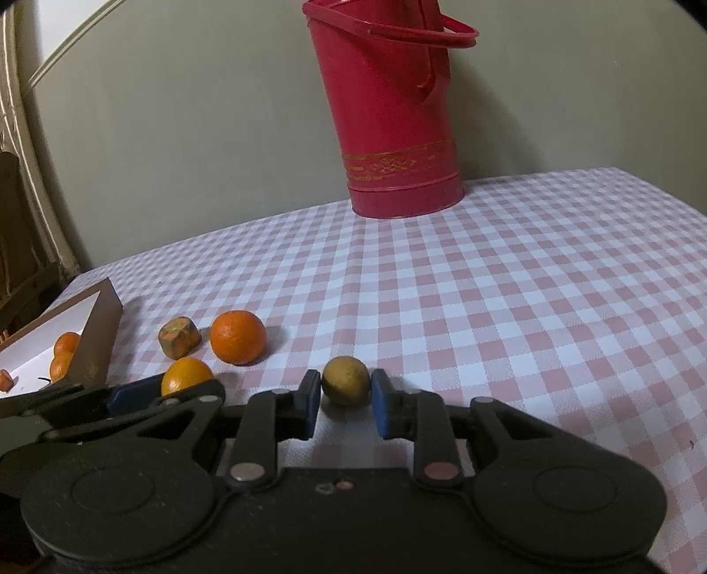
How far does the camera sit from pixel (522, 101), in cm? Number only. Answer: 38.4
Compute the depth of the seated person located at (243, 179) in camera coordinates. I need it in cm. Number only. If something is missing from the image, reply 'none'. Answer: none
